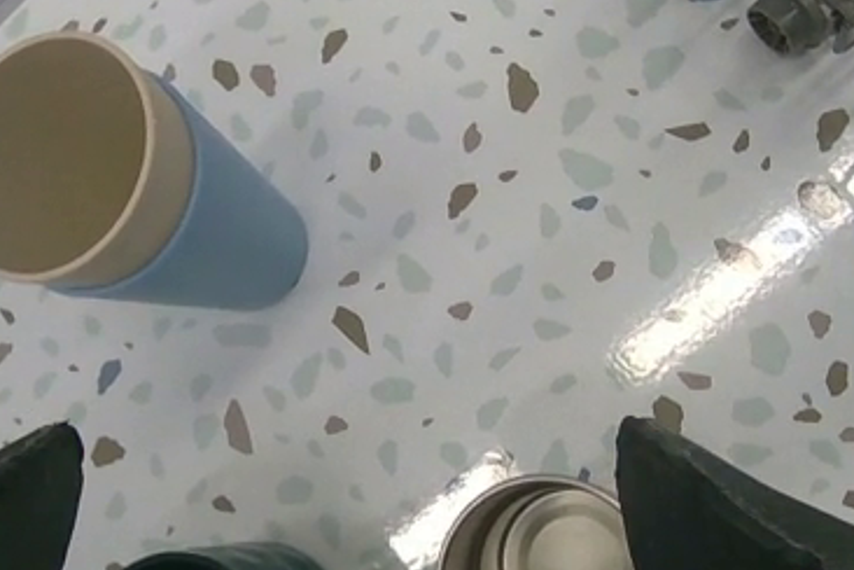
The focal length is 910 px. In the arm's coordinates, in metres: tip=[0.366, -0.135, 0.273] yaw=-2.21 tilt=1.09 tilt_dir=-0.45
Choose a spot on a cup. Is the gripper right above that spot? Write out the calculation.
Cup: at (87, 183)
Going straight down, the gripper lands at: (574, 465)
Offset right in the image: about -0.179 m
Offset up in the image: about 0.111 m
Image right, in the arm's axes = (cos(yaw), sin(yaw)) = (cos(-2.21), sin(-2.21)) = (-0.597, -0.803)
Image up, in the arm's axes = (-sin(yaw), cos(yaw)) = (0.803, -0.597)
Move = offset right * image right + offset up * image up = -0.179 * (-0.597, -0.803) + 0.111 * (0.803, -0.597) = (0.196, 0.077) m
New position = tip + move = (0.366, -0.135) + (0.196, 0.077) = (0.562, -0.058) m
Length of the move = sqrt(0.196^2 + 0.077^2) = 0.211 m
Lined up (within 0.02 m)? 0.211 >= 0.02, so no
